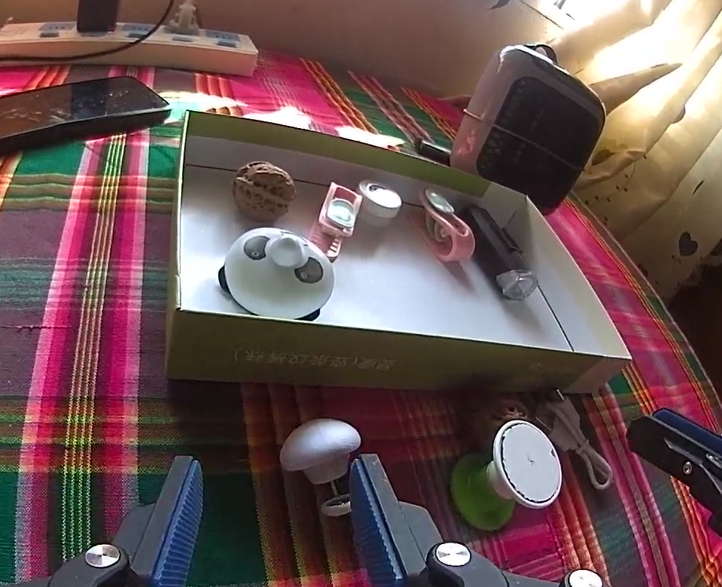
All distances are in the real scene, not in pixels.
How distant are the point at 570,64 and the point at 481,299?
49.6 centimetres

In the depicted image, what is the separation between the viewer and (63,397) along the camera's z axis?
124 millimetres

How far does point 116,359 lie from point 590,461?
0.223 meters

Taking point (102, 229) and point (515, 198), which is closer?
point (102, 229)

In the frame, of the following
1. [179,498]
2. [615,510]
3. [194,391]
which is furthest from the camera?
[615,510]

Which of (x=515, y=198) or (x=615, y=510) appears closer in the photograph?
(x=615, y=510)

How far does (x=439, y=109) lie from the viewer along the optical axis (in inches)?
21.67

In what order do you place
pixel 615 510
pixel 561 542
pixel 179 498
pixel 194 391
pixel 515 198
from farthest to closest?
pixel 515 198, pixel 615 510, pixel 561 542, pixel 194 391, pixel 179 498

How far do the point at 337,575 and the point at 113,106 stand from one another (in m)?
0.285

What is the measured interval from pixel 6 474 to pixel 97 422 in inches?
1.41

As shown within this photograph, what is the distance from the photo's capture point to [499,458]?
0.466 ft

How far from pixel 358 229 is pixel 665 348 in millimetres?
325

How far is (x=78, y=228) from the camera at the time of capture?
0.177 m

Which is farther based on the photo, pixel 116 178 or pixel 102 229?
pixel 116 178

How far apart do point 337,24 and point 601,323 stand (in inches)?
18.51

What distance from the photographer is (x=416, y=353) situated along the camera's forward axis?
165mm

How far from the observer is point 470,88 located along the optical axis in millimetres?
613

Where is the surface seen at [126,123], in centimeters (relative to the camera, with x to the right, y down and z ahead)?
(-14.0, -11.2, 24.4)

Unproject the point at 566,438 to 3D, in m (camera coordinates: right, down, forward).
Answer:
(0.105, 0.067, 0.203)

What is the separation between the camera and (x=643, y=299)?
41.7 cm

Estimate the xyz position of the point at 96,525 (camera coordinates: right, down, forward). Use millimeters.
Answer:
(-74, 66, 102)

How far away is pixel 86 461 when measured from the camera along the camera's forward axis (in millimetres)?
113

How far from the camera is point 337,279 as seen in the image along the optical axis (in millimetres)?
218
